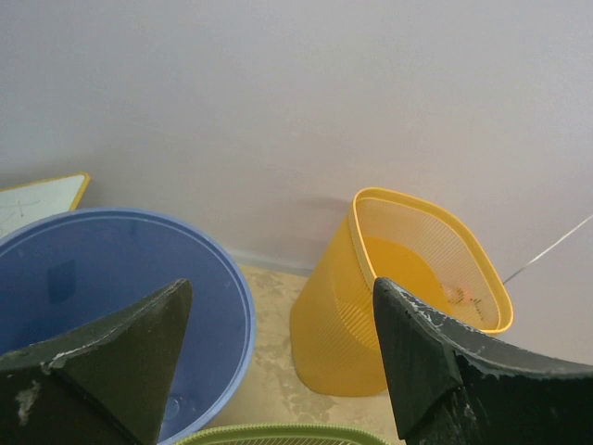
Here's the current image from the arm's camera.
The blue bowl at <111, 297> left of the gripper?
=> yes
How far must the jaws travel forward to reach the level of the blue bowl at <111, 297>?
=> approx. 16.0 cm
